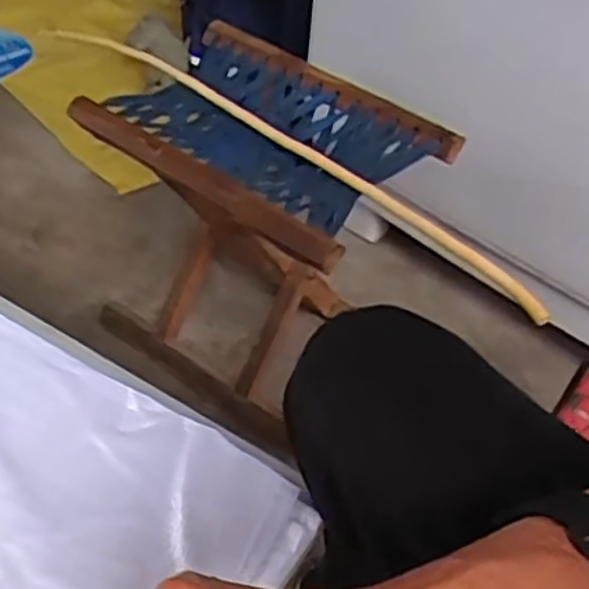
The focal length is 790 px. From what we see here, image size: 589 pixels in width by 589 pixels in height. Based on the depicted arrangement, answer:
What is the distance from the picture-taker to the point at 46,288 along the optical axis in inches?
37.95

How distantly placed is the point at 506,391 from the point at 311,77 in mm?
452

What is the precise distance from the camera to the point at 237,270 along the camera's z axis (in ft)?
3.332

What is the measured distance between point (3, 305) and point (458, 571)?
1.486ft

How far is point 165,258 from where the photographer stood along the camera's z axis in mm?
1036

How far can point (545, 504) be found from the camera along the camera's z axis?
33.7cm

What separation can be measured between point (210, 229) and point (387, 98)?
0.750 ft

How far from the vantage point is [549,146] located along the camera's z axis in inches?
28.37

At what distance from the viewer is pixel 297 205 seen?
2.279 feet

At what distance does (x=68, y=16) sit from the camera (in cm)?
129.6

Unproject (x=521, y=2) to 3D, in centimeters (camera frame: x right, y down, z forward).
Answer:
(15.0, -19.2, 57.0)

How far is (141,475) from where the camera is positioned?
53.7 centimetres

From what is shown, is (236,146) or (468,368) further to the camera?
(236,146)

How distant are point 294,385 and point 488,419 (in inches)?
4.19

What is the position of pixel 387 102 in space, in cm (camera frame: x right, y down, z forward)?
(8.4, -17.3, 76.6)

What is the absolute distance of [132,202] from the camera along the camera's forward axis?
3.541ft

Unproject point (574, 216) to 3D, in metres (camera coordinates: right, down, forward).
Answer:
(0.263, -0.069, 0.782)

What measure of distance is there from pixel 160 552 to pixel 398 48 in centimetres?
45.3

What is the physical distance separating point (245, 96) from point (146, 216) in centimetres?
33.5
